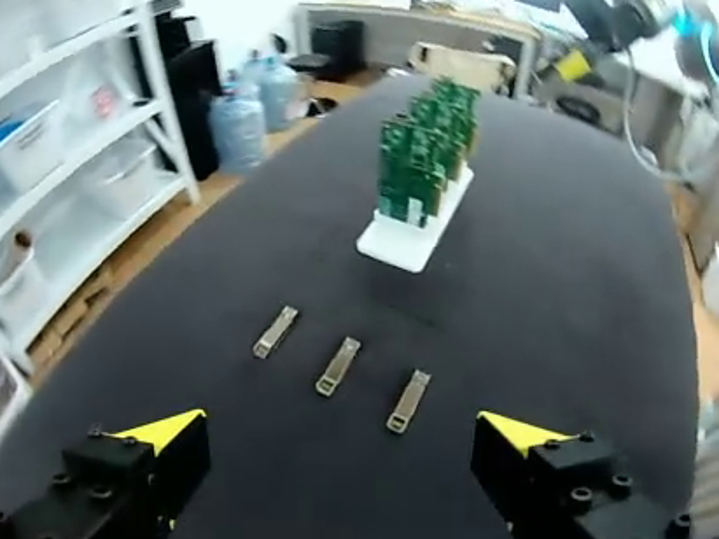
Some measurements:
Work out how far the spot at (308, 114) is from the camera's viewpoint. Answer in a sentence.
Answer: The camera is separated from the spot at (308, 114) by 231.0 cm.
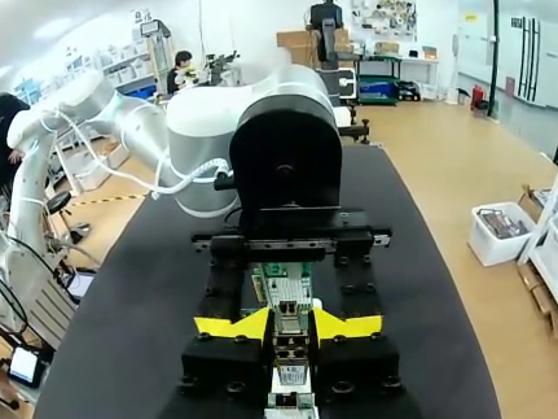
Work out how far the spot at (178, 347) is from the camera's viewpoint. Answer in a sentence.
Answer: The camera is separated from the spot at (178, 347) by 34.7 cm.
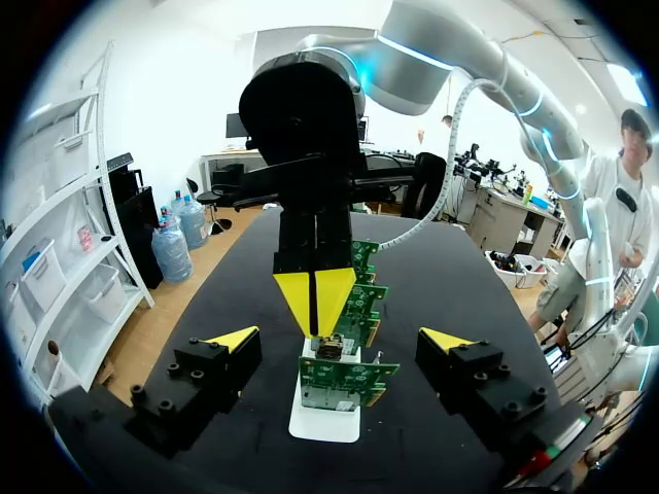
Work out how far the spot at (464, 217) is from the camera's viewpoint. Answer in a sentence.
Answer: The camera is separated from the spot at (464, 217) by 215.5 cm.
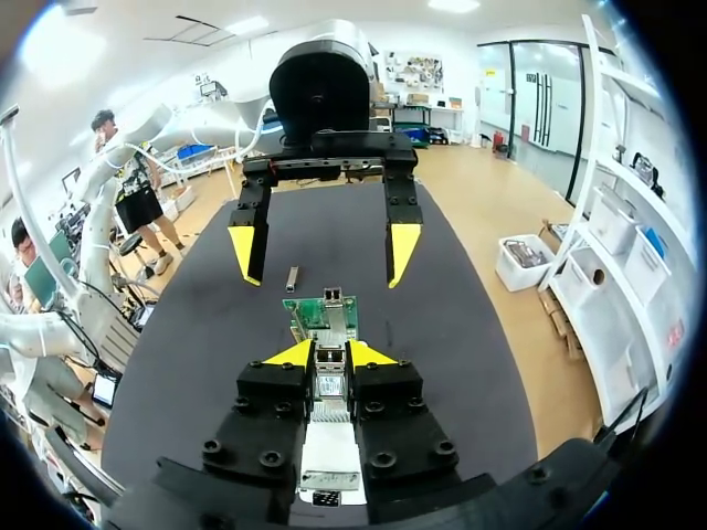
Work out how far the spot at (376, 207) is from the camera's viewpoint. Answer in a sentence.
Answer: The camera is separated from the spot at (376, 207) by 58.6 cm.
